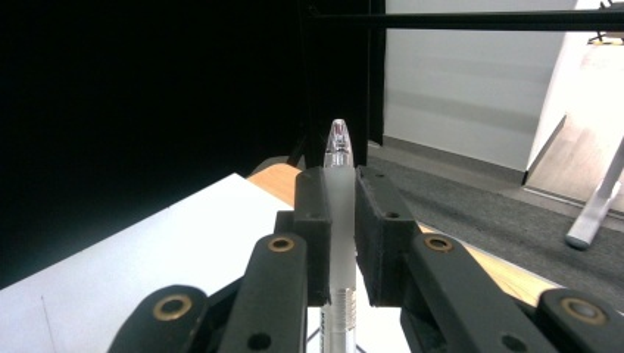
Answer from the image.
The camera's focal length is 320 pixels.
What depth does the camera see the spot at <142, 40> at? Approximately 768mm.
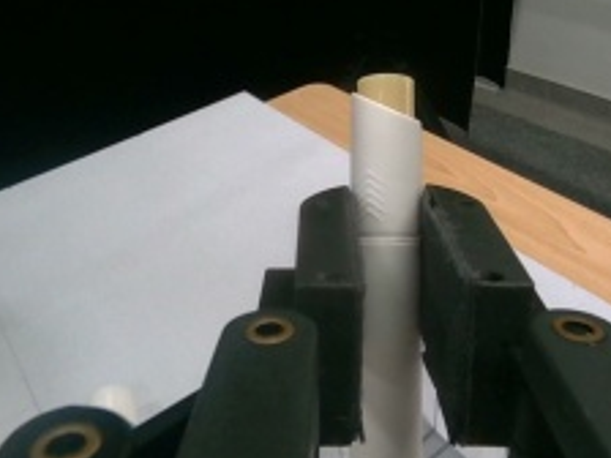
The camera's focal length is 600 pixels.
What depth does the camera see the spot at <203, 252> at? Approximately 439mm.
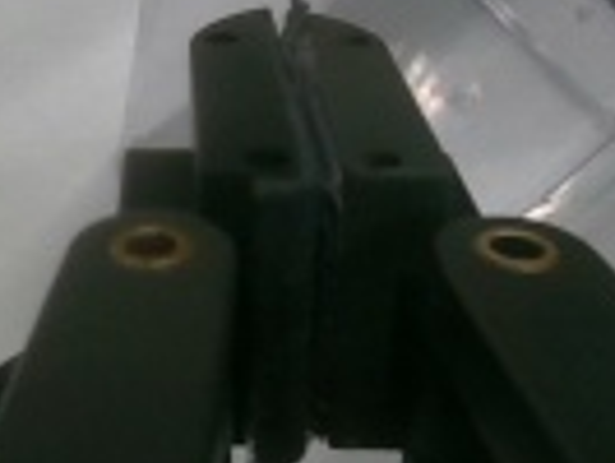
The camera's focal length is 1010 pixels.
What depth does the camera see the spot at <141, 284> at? Approximately 75mm.
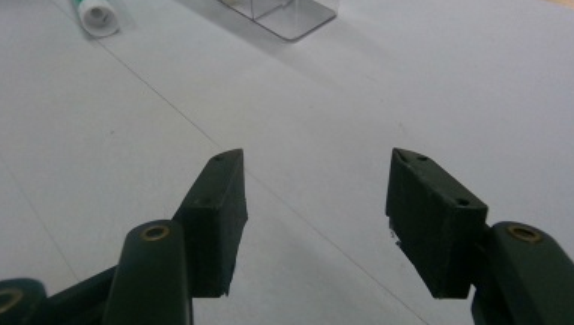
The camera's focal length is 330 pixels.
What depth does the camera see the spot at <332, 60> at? Approximately 234mm.
